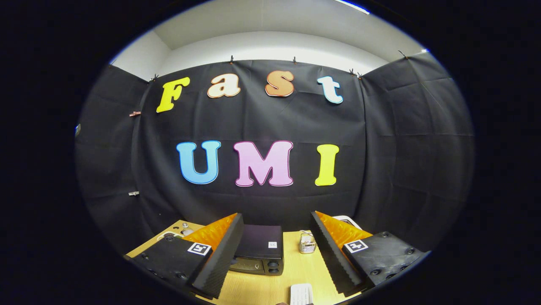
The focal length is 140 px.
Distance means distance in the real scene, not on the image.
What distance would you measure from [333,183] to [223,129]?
80.3cm

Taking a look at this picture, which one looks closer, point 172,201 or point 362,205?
point 172,201

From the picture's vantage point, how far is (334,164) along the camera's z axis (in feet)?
2.769

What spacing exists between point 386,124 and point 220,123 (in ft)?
3.736

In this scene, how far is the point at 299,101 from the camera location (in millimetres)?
823

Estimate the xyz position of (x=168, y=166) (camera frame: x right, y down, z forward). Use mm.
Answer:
(-736, 67, 752)

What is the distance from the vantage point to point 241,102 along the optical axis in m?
0.793

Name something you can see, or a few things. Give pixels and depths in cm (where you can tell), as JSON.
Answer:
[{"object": "toaster oven", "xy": [260, 250], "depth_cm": 35.3}, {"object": "table", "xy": [261, 288]}, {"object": "small wire basket", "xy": [307, 244]}]

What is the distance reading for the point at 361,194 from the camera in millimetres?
869

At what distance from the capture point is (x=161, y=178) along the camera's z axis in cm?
73.2

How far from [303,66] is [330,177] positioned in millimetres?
962

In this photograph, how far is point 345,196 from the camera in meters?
0.855

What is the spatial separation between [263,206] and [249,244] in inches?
16.77

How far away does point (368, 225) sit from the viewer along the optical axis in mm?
772

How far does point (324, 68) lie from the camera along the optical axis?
0.830 m

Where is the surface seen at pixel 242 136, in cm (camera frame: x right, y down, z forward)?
(-19.0, -14.8, 80.2)
